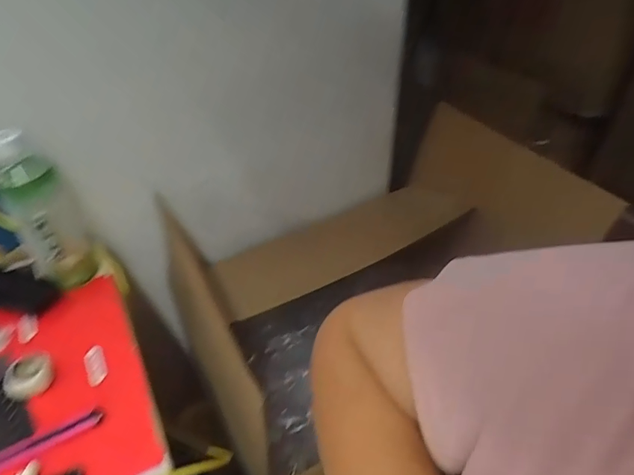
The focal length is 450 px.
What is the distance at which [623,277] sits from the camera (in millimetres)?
189

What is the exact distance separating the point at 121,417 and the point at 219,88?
1.957 feet

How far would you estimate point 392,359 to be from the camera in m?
0.30

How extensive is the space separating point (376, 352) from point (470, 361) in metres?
0.08

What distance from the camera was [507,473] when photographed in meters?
0.22

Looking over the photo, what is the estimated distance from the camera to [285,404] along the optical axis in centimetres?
73.2

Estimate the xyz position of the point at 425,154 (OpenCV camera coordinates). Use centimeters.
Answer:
(19.0, -14.7, 80.1)

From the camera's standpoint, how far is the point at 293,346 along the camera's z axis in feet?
2.58

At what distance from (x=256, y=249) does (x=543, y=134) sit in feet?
2.57

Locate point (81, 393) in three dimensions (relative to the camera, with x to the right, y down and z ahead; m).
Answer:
(-0.244, 0.162, 0.462)

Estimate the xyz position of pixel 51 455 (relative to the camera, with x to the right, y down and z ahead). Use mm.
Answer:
(-243, 200, 407)

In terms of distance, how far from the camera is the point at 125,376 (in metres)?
0.47

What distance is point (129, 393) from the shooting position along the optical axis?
454mm

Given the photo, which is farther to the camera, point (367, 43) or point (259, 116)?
point (259, 116)

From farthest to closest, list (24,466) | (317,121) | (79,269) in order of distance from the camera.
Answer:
1. (317,121)
2. (79,269)
3. (24,466)

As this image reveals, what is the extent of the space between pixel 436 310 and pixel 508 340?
4.7cm

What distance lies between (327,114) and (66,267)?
0.51 metres

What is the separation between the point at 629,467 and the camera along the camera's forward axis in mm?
175

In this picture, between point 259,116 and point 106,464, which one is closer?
point 106,464

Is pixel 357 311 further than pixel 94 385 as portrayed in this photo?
No

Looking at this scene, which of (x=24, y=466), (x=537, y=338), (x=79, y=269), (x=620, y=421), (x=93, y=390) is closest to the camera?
(x=620, y=421)

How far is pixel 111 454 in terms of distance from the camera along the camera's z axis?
0.41 metres

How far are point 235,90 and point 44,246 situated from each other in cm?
45.4
